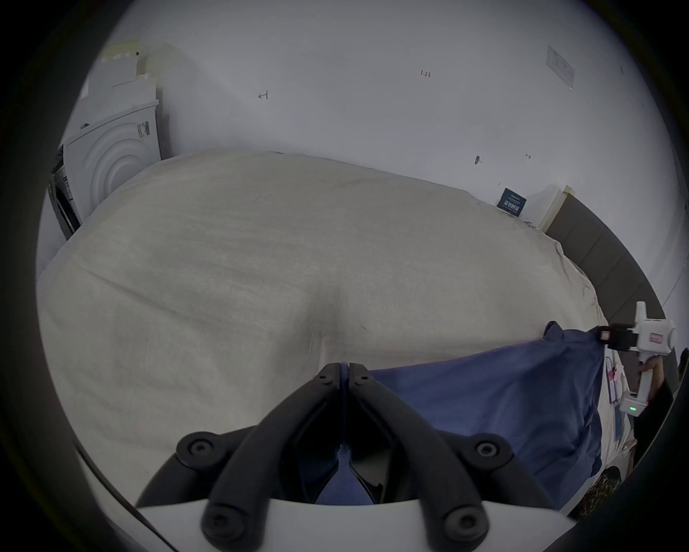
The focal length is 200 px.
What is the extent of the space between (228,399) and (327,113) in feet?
3.06

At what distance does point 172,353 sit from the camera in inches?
6.50

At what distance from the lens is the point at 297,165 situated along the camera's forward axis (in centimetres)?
61.0

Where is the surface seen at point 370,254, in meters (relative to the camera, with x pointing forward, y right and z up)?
(0.329, 0.040, 0.036)

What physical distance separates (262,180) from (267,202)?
14.6cm

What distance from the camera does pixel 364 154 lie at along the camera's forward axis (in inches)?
30.14

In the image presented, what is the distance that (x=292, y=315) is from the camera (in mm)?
231

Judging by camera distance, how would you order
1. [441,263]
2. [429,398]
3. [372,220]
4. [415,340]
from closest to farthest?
[429,398] → [415,340] → [441,263] → [372,220]

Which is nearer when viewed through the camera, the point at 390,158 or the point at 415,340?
the point at 415,340

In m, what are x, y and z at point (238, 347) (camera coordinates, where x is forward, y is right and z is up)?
(0.192, -0.115, -0.076)

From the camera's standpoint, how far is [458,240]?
429 millimetres

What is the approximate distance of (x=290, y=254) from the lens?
0.978ft

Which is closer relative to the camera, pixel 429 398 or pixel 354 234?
pixel 429 398

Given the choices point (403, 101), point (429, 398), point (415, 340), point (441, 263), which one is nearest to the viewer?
point (429, 398)

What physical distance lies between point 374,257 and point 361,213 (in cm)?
14.3

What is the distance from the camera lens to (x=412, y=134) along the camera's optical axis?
0.68m

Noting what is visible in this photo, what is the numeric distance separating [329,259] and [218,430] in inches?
10.38

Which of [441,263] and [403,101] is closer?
[441,263]

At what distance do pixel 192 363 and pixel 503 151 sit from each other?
1.20 metres

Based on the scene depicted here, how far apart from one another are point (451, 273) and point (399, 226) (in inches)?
5.75

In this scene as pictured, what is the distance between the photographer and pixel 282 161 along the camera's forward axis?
630mm

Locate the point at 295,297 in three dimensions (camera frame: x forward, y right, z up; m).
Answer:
(0.250, -0.063, -0.026)

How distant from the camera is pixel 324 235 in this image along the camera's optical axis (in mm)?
342
